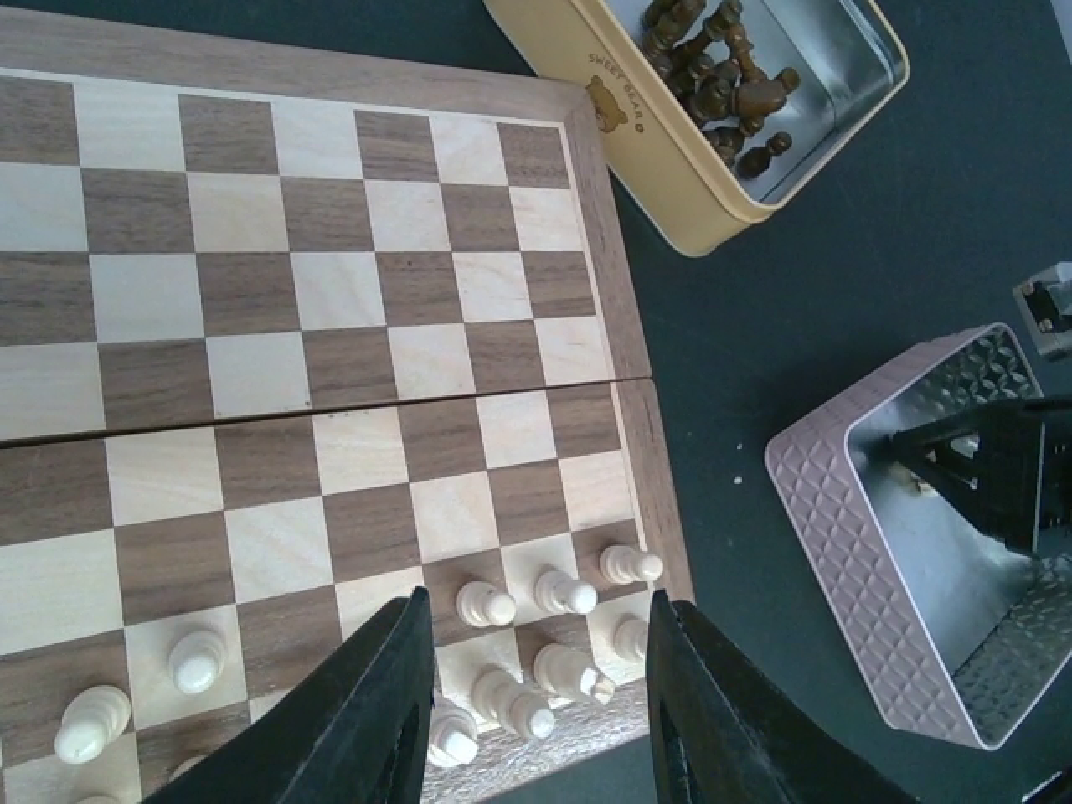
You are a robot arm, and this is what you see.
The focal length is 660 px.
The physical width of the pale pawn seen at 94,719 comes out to 1 in.
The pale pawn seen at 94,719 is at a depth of 7 in.
